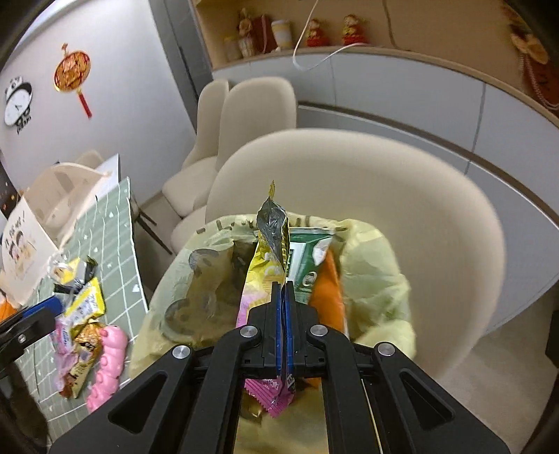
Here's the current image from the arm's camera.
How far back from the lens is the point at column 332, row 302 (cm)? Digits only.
18.2
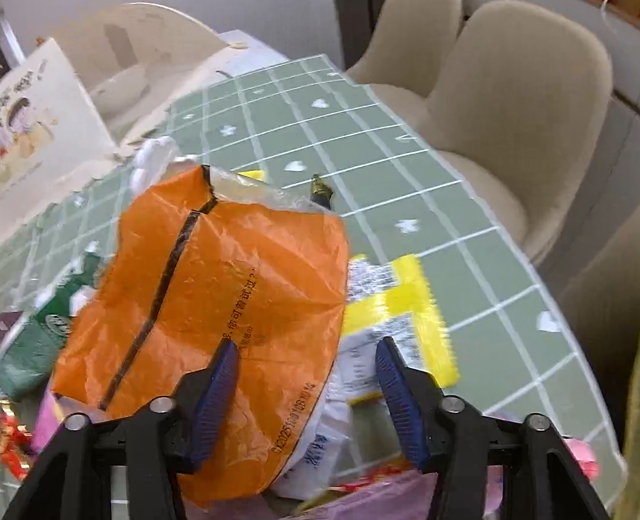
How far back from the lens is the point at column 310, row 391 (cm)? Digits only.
9.8
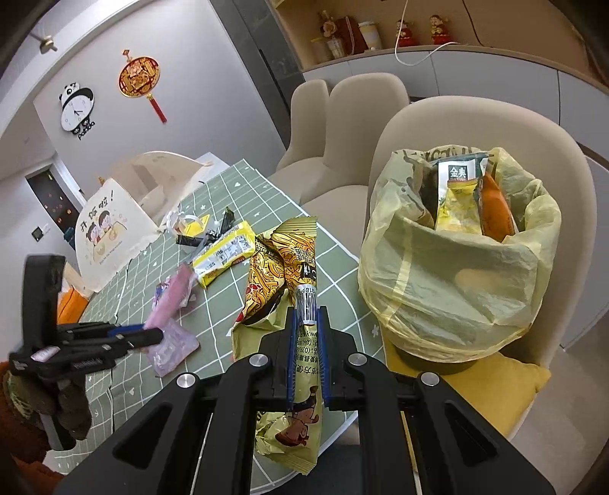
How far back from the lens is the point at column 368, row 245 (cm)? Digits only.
19.1
